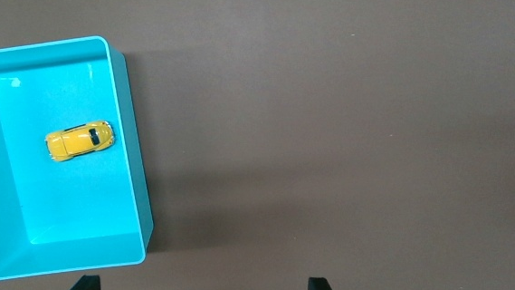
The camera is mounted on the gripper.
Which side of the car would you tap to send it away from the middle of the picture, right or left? right
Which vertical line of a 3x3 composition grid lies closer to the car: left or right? left
